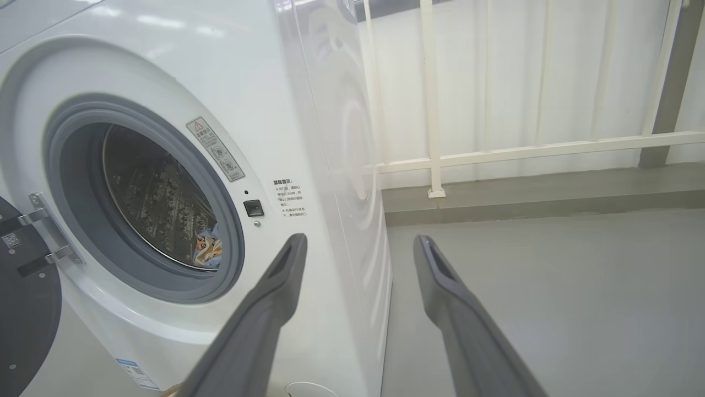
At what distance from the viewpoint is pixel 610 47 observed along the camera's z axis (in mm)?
926

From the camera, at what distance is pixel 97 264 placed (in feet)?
1.566

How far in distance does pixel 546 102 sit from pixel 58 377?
194.5 centimetres

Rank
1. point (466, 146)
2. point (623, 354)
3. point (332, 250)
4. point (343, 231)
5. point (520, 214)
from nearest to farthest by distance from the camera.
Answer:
1. point (332, 250)
2. point (343, 231)
3. point (623, 354)
4. point (520, 214)
5. point (466, 146)

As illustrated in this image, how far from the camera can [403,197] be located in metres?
1.291

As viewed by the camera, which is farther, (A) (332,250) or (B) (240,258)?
(B) (240,258)

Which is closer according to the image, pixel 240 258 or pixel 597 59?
pixel 240 258

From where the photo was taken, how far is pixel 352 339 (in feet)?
1.326

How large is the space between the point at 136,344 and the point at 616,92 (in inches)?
67.76

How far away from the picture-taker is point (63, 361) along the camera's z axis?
81.1 cm

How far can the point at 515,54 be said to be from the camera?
102.7 cm

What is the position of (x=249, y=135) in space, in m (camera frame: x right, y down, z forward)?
(-0.107, -0.089, 0.284)

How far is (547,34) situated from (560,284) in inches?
35.79

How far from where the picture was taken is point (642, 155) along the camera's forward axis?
1.125 m

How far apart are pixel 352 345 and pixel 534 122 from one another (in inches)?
47.30

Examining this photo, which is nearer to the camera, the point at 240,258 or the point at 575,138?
the point at 240,258

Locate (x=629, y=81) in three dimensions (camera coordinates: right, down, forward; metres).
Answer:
(1.072, -0.536, 0.977)

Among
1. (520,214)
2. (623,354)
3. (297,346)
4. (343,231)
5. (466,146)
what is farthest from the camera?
(466,146)

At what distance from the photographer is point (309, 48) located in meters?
0.294

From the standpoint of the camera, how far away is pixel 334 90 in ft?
1.249

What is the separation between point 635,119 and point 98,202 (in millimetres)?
1729

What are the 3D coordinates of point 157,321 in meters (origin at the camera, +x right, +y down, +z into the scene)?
(-0.372, 0.194, 0.512)

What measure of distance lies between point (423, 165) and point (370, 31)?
0.578 meters
